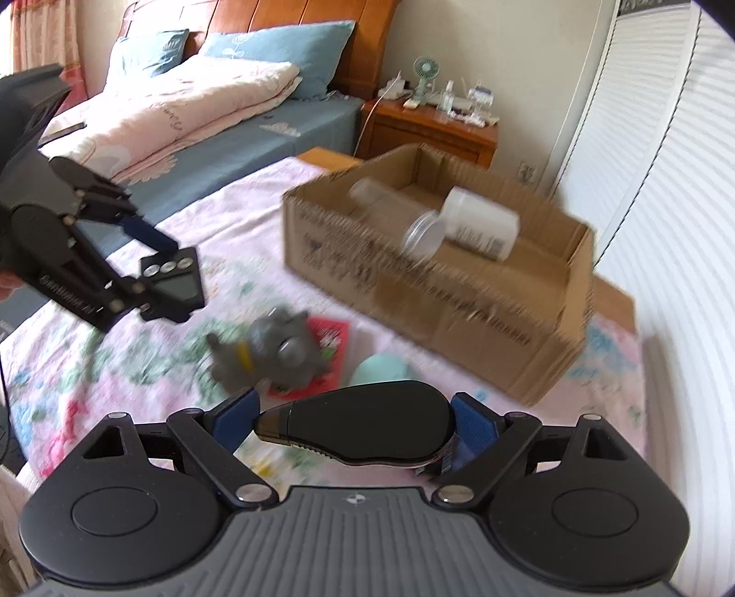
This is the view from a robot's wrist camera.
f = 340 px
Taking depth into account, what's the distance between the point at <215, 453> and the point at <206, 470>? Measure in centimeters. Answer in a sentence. The distance of the point at <215, 453> from the point at <206, 470> is about 0.8 centimetres.
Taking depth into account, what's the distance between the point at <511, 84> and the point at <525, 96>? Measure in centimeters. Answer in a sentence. The distance of the point at <511, 84> from the point at <525, 96> is about 7.7 centimetres.
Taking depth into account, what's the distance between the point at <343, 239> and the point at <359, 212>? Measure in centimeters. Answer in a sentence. The distance of the point at <343, 239> from the point at <359, 212> is about 8.9 centimetres.
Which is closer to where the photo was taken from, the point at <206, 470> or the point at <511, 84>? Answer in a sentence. Looking at the point at <206, 470> and the point at <511, 84>, the camera sits closer to the point at <206, 470>.
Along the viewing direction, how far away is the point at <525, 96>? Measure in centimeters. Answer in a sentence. The z-distance from the camera to the point at <525, 96> is 107.8 centimetres.
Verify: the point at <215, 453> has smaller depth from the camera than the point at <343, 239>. Yep.
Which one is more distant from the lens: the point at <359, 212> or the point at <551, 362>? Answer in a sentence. Of the point at <359, 212> and the point at <551, 362>, the more distant from the viewpoint is the point at <359, 212>.
